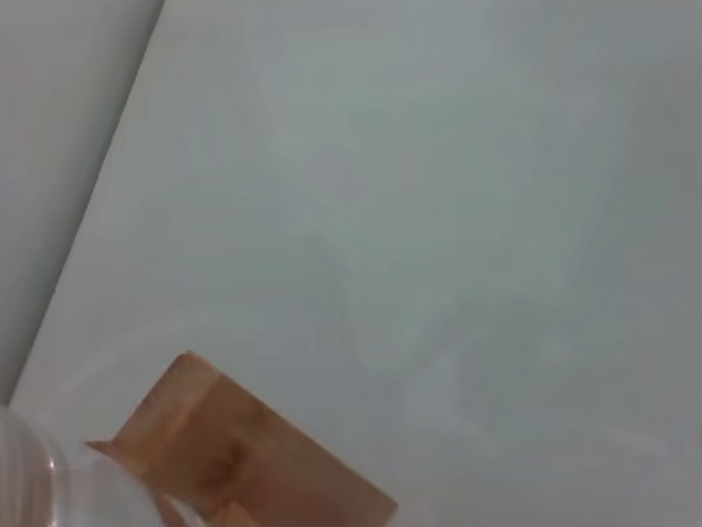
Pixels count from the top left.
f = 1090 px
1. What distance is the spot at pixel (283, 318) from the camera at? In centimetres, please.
43.2 cm from the camera.
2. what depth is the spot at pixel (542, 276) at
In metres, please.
That's 0.396 m.
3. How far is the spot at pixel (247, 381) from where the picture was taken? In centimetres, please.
It's roughly 42.6 cm from the lens.
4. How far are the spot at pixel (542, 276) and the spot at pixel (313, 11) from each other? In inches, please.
Looks like 7.0 in.
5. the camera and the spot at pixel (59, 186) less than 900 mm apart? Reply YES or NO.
YES.
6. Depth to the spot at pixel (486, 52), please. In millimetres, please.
Maybe 448 mm.
